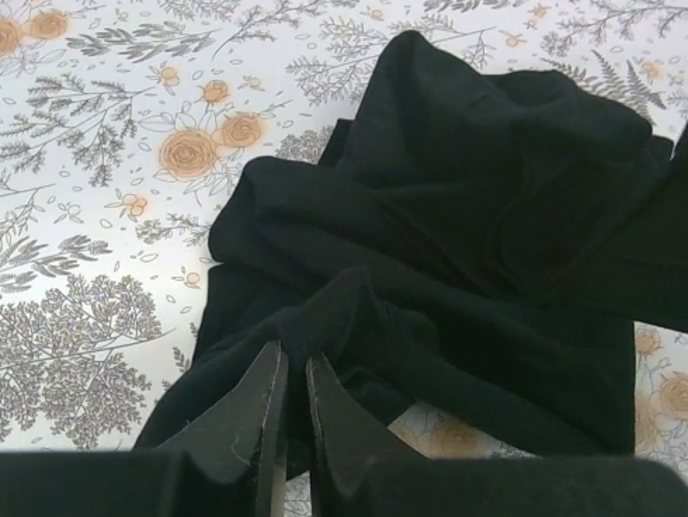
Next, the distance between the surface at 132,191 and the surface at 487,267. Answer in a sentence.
Between the surface at 132,191 and the surface at 487,267, the distance is 0.232 m.
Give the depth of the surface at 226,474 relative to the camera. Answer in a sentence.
Looking through the camera, the surface at 226,474 is about 0.066 m away.
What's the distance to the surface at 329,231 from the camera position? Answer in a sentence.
Along the camera's viewing axis, the surface at 329,231 is 0.304 m out.
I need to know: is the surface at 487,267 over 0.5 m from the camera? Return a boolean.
False
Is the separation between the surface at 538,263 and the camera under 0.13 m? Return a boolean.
False
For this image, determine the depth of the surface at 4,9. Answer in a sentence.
The distance from the camera to the surface at 4,9 is 0.411 m.
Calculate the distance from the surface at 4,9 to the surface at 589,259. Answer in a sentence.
The direct distance between the surface at 4,9 and the surface at 589,259 works out to 0.445 m.
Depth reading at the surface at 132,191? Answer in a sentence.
The surface at 132,191 is at a depth of 0.361 m.
